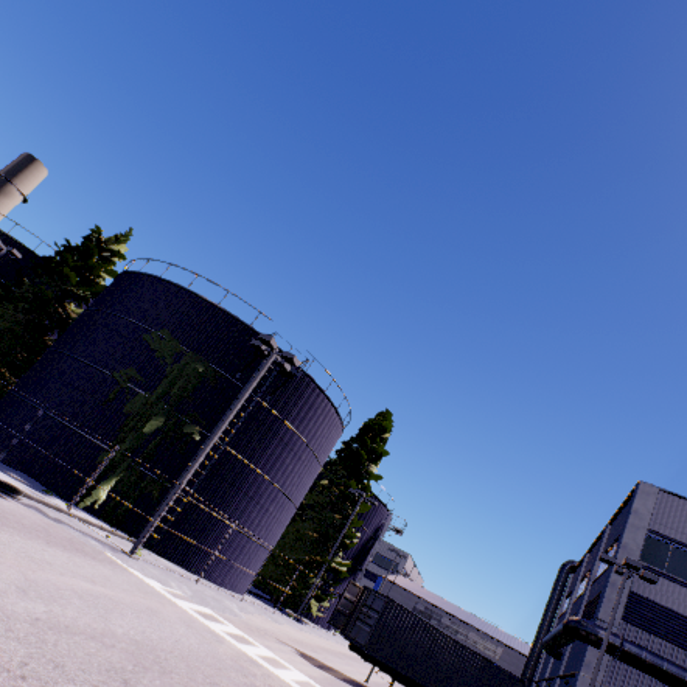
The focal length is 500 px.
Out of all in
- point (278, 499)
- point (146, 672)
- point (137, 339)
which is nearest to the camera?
point (146, 672)

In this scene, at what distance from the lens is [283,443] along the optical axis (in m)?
28.4

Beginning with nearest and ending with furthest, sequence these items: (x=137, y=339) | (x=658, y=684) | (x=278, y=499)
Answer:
(x=658, y=684)
(x=137, y=339)
(x=278, y=499)

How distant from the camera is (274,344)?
2181 cm

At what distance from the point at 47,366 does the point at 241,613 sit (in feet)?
55.1

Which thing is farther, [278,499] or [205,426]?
[278,499]

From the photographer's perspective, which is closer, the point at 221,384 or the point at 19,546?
the point at 19,546

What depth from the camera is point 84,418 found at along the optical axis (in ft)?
81.4

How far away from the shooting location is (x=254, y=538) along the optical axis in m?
27.7

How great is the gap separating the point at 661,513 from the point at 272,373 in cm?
2161

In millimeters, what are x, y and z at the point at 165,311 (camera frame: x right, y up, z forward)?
(-9608, 1527, 27881)

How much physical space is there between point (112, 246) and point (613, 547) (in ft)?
125

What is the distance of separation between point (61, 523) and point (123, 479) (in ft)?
21.2

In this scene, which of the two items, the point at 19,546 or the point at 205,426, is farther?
the point at 205,426

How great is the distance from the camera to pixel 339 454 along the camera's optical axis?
132 ft

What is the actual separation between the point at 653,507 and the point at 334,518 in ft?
73.6

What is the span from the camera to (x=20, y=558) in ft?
34.0

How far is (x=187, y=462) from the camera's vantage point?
988 inches

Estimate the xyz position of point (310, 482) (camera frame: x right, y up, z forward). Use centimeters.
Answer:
(-216, -939, 3236)

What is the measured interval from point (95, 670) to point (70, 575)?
521 centimetres

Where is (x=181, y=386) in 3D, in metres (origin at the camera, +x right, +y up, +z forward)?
(-8.27, -2.37, 25.89)

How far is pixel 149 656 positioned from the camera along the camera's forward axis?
28.9ft

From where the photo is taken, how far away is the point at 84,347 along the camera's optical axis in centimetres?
2746
